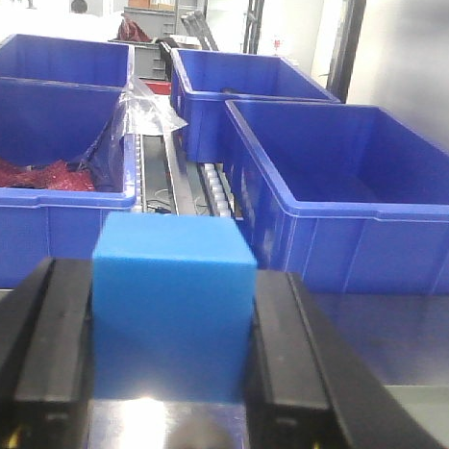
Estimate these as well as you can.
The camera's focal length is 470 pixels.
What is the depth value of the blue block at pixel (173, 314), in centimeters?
It's roughly 9.7 centimeters from the lens.
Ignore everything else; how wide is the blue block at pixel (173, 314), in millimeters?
I'd say 33 millimeters.
